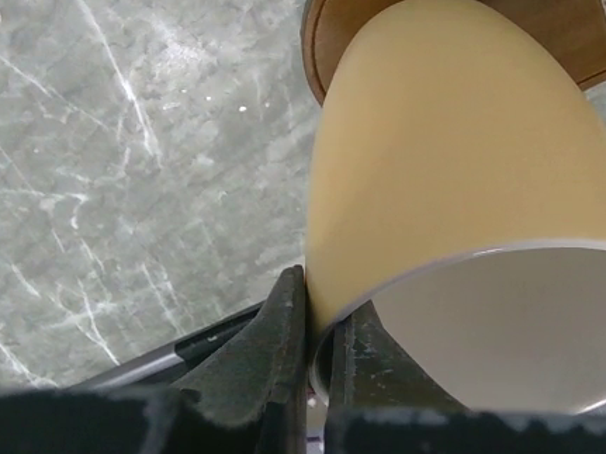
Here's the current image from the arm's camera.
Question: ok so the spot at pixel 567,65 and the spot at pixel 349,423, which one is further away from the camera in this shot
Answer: the spot at pixel 567,65

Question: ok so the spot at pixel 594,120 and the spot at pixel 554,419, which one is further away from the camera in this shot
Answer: the spot at pixel 594,120

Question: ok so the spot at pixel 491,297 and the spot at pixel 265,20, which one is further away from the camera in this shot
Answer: the spot at pixel 265,20

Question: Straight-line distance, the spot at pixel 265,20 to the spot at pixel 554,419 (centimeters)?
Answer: 23.2 cm

